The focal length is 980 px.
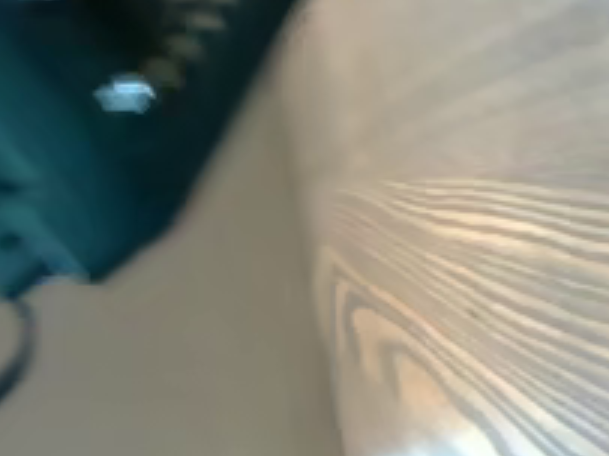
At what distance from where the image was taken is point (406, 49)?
1.542 feet

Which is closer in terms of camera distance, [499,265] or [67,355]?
[499,265]

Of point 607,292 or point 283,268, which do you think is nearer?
point 607,292

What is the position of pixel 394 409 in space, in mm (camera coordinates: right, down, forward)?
(65, 124, 692)

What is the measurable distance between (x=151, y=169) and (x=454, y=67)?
0.27 meters

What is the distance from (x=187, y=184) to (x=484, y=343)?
0.32 meters

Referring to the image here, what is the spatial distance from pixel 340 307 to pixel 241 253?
17.4 centimetres

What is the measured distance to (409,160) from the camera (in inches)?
20.05

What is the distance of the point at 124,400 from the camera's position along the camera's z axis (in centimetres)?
96.3

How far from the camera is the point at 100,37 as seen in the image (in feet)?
0.50

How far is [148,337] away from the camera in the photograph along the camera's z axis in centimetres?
96.5

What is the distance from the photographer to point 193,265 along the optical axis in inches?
38.19

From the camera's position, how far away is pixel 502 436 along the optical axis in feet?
1.48

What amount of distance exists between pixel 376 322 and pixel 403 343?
0.07m

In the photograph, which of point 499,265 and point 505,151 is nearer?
point 505,151

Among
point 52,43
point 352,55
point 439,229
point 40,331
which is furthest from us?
point 40,331

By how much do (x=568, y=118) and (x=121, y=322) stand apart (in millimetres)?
713

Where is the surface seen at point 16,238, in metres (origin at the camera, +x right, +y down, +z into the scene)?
(-0.045, 0.001, 0.167)

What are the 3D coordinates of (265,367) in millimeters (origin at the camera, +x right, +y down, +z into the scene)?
(-33, 132, 981)

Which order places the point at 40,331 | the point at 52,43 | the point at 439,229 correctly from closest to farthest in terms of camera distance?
1. the point at 52,43
2. the point at 439,229
3. the point at 40,331

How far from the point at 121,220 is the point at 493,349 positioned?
31.3cm

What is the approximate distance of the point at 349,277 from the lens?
2.484ft

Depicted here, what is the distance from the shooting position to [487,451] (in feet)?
1.60
